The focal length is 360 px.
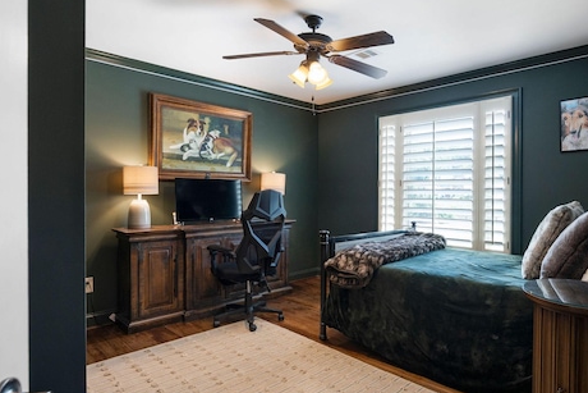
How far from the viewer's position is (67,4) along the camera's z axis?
865 mm

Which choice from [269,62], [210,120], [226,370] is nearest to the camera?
[226,370]

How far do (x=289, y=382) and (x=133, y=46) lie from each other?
10.4 ft

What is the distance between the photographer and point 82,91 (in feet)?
2.96

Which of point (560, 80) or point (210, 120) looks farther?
point (210, 120)

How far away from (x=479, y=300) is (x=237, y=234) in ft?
8.45

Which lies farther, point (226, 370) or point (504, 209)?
point (504, 209)

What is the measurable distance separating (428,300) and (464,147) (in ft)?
6.77

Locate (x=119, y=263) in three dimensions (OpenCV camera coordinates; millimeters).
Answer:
(-1655, 642, 3699)

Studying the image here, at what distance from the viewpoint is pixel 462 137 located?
3.69 m

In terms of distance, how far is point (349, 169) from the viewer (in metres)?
5.00

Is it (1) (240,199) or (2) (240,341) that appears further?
(1) (240,199)

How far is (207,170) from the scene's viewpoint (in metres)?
4.35

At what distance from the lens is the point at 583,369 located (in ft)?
4.44

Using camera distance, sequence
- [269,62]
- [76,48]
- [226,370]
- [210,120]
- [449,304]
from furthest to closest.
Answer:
[210,120] → [269,62] → [226,370] → [449,304] → [76,48]

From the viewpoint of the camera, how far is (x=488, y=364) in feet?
6.56

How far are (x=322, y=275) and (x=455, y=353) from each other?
1.23 meters

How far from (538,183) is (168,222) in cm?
387

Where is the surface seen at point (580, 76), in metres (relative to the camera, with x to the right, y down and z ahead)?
(2.60, -1.09, 2.91)

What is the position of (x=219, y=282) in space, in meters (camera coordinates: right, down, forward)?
(-0.74, 0.88, 3.79)

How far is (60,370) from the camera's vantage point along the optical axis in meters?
0.87

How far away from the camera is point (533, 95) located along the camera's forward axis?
126 inches

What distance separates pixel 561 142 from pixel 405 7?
6.53 feet
